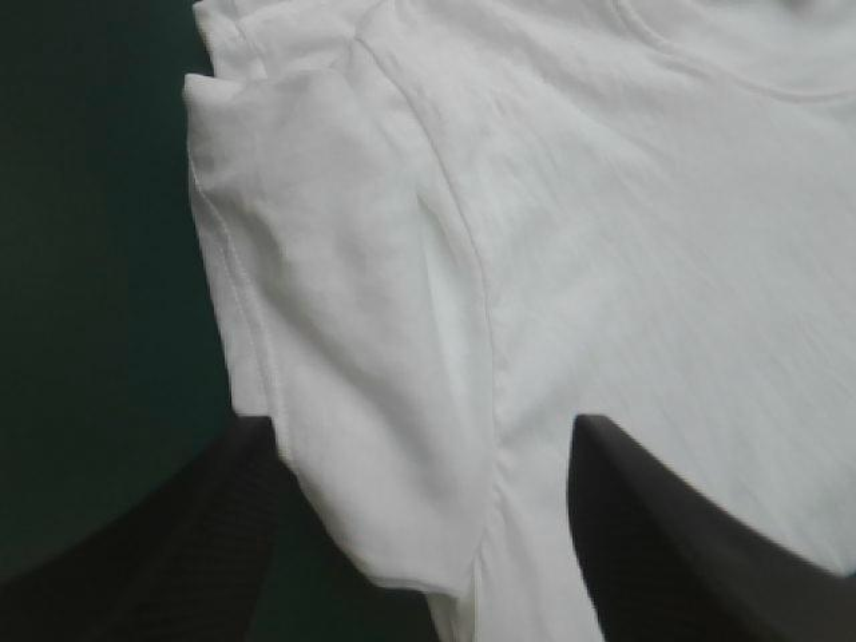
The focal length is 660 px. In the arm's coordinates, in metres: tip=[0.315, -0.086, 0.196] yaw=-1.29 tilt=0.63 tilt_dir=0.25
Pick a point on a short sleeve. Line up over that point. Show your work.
Short sleeve: pixel (340, 254)
Where the gripper would land: (424, 465)
Error right in the picture ≈ -0.025 m
Error up in the picture ≈ 0.066 m
Picture right, in the arm's axes = (cos(yaw), sin(yaw)) = (cos(-1.29), sin(-1.29)) = (0.277, -0.961)
Picture up, in the arm's axes = (-sin(yaw), cos(yaw)) = (0.961, 0.277)
Move = error right × picture right + error up × picture up = -0.025 × (0.277, -0.961) + 0.066 × (0.961, 0.277) = (0.057, 0.042) m
Goal = tip + move = (0.315, -0.086) + (0.057, 0.042) = (0.372, -0.044) m
Distance to move = √(0.057² + 0.042²) = 0.071 m
Lined up to begin with (within 0.02 m)? 0.071 ≥ 0.02, so no
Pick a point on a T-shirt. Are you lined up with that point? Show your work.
T-shirt: pixel (491, 221)
Where the gripper would land: (424, 465)
Error right in the picture ≈ 0.028 m
Error up in the picture ≈ 0.085 m
Picture right, in the arm's axes = (cos(yaw), sin(yaw)) = (cos(-1.29), sin(-1.29)) = (0.277, -0.961)
Picture up, in the arm's axes = (-sin(yaw), cos(yaw)) = (0.961, 0.277)
Move = error right × picture right + error up × picture up = 0.028 × (0.277, -0.961) + 0.085 × (0.961, 0.277) = (0.089, -0.003) m
Goal = tip + move = (0.315, -0.086) + (0.089, -0.003) = (0.404, -0.089) m
Distance to move = √(0.089² + (-0.003)²) = 0.089 m
Lined up (within 0.02 m)? 0.089 ≥ 0.02, so no
